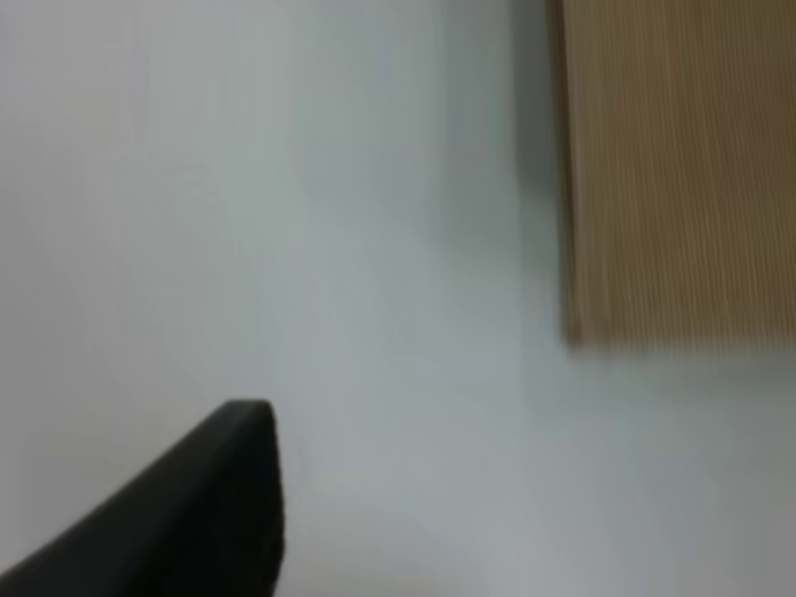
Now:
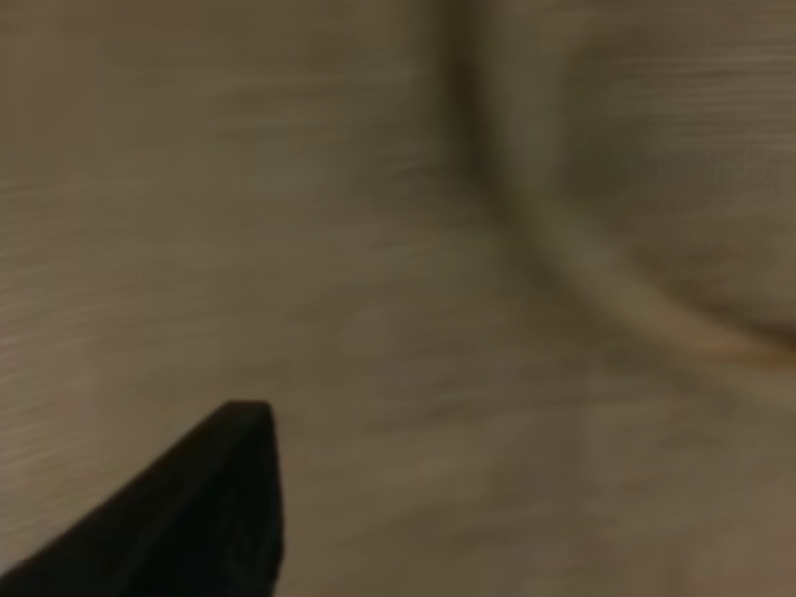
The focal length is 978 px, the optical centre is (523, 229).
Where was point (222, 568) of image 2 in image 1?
on the gripper
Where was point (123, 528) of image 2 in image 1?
on the gripper
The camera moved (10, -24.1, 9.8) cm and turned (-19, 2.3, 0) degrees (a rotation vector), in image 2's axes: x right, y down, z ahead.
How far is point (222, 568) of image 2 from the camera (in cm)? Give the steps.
Match in image 1: it moves with the camera, so can't triangulate
Depth ~ 10.3 cm
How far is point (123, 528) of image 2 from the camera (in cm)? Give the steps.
Match in image 1: it moves with the camera, so can't triangulate
Depth ~ 9.1 cm
